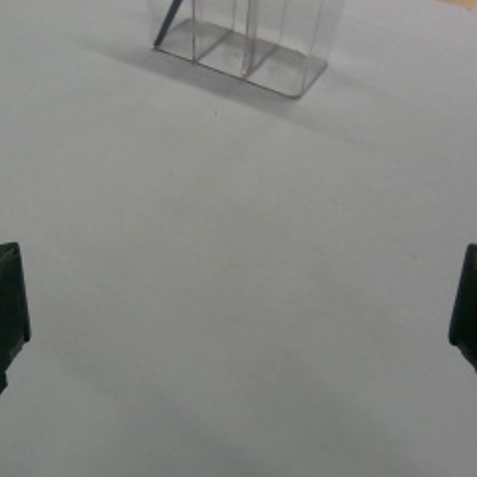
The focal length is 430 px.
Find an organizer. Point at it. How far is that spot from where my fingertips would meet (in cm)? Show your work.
Where the fingertips would meet: pixel (230, 263), depth ≈ 11.2 cm
Organizer: pixel (263, 40), depth ≈ 27.8 cm
Forward = object depth - fingertip depth = 27.8 - 11.2 = 16.6 cm
Right of the fingertips ≈ 3.5 cm
Down from the fingertips ≈ -13.4 cm
Straight-line distance = √(forward² + right² + down²) = √(16.6² + 3.5² + (-13.4)²) = 21.6 cm
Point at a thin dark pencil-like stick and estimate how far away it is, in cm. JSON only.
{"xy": [163, 34], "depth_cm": 32.0}
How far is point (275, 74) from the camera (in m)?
0.292
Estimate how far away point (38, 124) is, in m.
0.283
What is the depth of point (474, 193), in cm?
24.6
